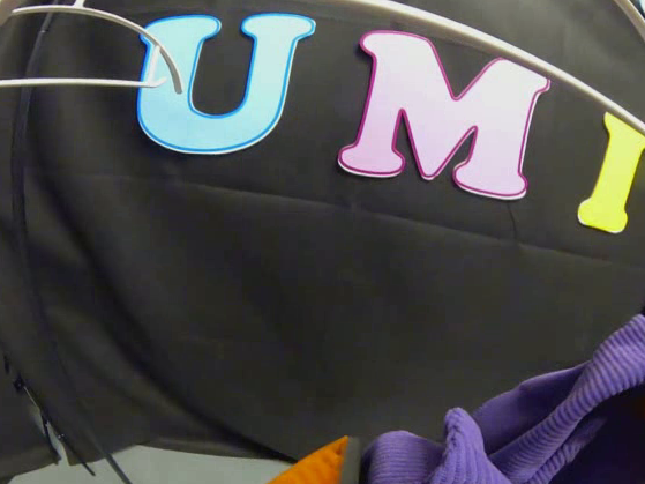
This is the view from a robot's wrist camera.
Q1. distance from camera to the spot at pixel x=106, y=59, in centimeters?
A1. 54.9

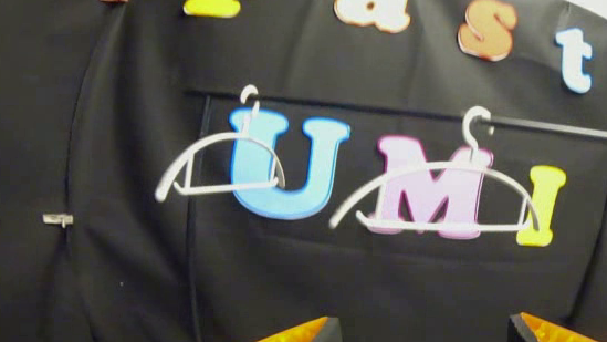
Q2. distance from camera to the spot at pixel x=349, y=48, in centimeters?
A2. 97.3

